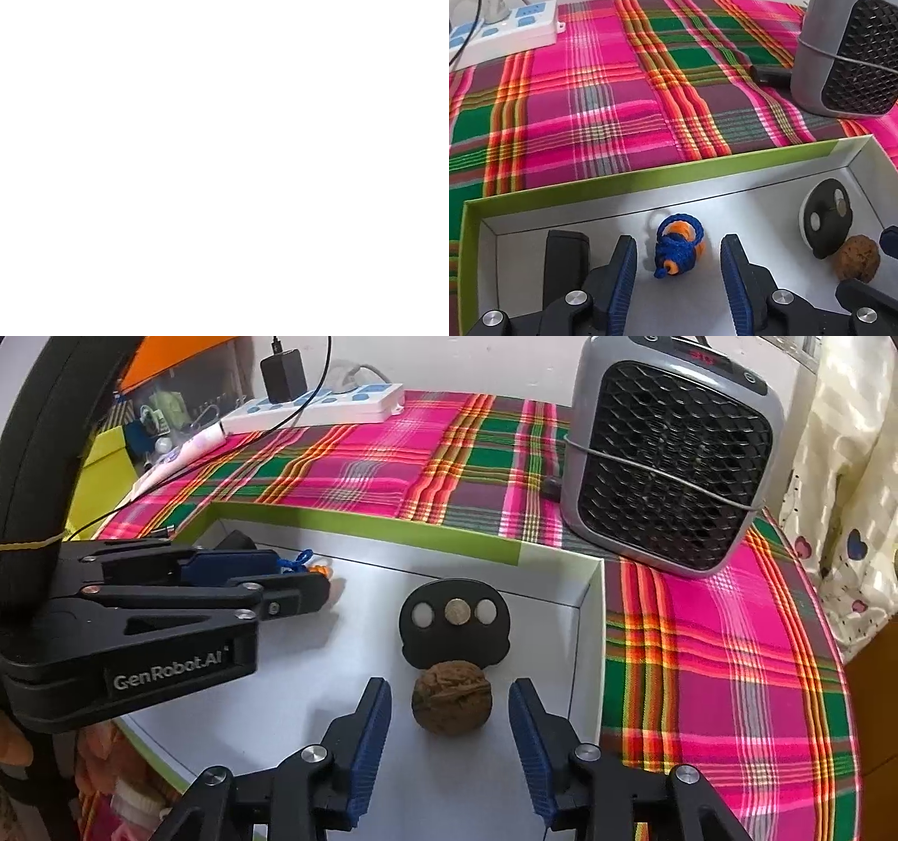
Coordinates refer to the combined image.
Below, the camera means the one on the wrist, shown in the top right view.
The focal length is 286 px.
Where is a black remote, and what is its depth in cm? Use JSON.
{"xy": [827, 217], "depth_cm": 13.4}
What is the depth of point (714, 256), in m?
0.137
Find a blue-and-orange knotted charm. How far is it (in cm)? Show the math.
Location: (678, 246)
Opposite edges: (679, 213), (679, 275)
Span in the image = 275 − 213 = 62 px
True span ≈ 2.7 cm
Distance from the camera = focal length × true span ÷ span in the image = 286 × 2.7 ÷ 62 = 12.5 cm
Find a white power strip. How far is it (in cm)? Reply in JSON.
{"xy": [465, 46], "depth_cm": 20.3}
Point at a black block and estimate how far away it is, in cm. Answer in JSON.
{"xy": [566, 254], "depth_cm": 10.5}
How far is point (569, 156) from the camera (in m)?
0.164
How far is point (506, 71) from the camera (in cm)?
21.4
